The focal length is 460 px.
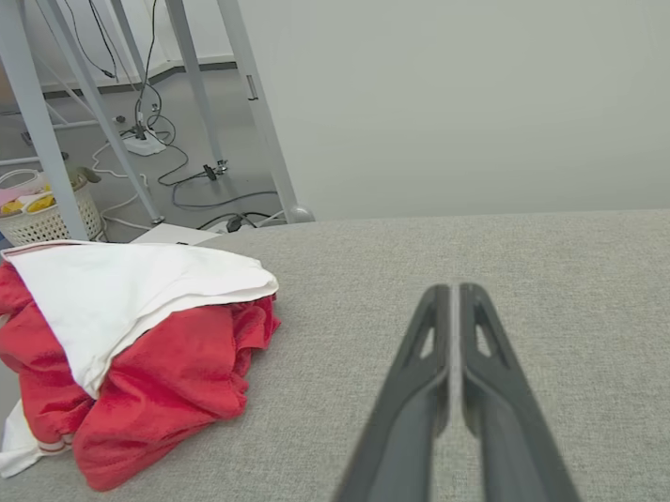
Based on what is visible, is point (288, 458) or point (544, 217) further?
point (544, 217)

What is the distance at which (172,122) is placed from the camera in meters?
2.30

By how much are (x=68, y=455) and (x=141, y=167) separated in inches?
66.92

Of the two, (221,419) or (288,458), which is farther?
(221,419)

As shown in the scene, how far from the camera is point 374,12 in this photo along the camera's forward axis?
578 mm

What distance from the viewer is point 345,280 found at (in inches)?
15.37

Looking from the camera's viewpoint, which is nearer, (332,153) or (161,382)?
(161,382)

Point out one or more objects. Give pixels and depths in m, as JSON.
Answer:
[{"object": "garment", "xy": [124, 356], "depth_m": 0.278}, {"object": "laundry basket", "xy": [38, 219], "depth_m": 1.294}]

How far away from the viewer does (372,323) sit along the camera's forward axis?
335 mm

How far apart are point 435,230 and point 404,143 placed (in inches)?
10.58

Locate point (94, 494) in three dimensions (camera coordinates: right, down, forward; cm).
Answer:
(-13.5, 13.9, 28.3)

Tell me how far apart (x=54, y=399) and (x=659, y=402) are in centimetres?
35.1

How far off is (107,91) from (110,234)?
183.3 centimetres

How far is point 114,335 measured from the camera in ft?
0.99

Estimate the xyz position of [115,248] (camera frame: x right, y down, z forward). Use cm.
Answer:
(-14.6, -0.1, 34.7)

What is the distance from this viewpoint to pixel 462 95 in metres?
0.60

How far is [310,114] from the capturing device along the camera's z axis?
2.269ft

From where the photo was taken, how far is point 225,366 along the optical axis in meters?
0.29
